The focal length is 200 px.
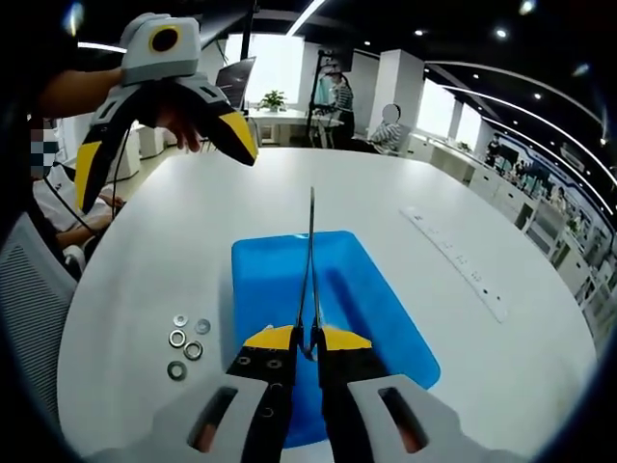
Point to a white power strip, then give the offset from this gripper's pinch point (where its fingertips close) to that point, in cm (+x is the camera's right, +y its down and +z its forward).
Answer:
(452,256), offset (24.1, -2.7, 16.0)

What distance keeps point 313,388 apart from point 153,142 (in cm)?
434.2

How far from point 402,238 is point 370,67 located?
466.9 centimetres

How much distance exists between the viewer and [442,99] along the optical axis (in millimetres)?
3412

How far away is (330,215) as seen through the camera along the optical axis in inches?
13.26

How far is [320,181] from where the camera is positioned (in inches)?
17.73

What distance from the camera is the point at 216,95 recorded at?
13.3 cm

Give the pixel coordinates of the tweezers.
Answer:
(310, 251)

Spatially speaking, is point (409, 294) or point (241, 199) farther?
point (241, 199)

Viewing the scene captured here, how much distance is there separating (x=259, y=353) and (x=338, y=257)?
0.157 m

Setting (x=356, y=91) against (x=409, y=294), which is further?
(x=356, y=91)

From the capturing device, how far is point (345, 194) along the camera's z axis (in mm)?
411

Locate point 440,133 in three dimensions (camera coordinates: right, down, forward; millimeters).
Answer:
(3326, -2601, 3927)

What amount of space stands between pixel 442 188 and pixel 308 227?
0.556 metres

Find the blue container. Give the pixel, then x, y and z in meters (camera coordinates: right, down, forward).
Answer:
(387, 323), at (0.065, 0.073, 0.150)

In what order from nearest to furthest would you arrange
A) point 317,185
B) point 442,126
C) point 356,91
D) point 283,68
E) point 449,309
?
point 449,309, point 317,185, point 283,68, point 356,91, point 442,126

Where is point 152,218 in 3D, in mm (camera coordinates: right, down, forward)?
(-270, -30, 275)

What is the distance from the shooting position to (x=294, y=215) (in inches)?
12.78

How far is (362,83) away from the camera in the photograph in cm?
328.1

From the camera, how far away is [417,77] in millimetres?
2779
